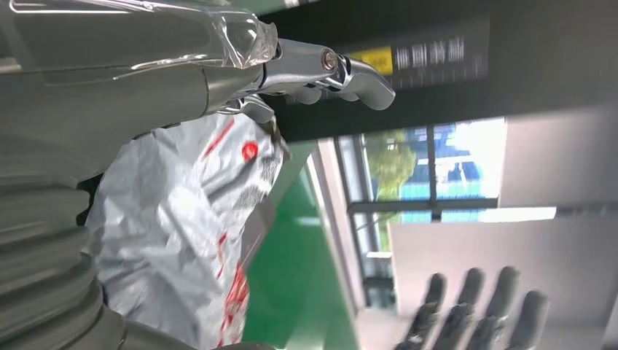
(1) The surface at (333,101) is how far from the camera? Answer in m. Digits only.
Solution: 0.346
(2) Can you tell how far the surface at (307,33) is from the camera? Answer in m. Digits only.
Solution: 0.321
